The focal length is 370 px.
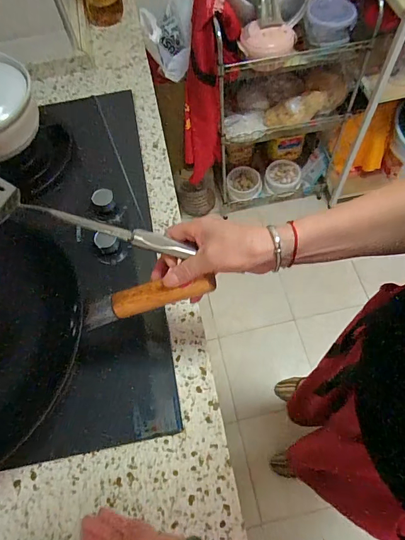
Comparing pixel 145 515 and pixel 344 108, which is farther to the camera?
pixel 344 108

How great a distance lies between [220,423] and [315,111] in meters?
1.118

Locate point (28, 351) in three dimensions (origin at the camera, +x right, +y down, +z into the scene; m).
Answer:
(-0.245, 0.115, 0.531)

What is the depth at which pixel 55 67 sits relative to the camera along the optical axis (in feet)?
2.961

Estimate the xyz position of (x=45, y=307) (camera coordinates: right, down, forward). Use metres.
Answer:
(-0.226, 0.055, 0.543)

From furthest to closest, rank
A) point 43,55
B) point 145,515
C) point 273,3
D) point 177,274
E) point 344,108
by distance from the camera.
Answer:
point 344,108 → point 273,3 → point 43,55 → point 145,515 → point 177,274

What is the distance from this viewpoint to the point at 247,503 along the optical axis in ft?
3.726

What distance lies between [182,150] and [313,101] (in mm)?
467

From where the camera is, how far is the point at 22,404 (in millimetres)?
509

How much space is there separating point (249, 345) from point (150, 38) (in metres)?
1.043

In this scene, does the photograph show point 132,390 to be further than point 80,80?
No

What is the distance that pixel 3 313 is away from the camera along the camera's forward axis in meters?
0.522

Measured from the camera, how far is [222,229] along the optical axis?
385 millimetres

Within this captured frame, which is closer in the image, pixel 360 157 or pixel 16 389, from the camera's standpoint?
pixel 16 389

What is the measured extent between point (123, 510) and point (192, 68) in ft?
3.380

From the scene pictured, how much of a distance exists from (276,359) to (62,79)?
3.710 ft

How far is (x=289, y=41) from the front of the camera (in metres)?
1.026

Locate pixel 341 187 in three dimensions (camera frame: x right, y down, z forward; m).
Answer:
(0.584, -0.348, 1.558)

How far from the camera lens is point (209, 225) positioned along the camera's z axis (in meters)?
0.391

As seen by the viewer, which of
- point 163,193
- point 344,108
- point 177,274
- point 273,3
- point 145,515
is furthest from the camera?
point 344,108

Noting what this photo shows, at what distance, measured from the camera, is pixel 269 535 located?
1.110m

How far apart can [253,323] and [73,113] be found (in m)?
0.928

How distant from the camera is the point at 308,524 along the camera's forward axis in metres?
1.116
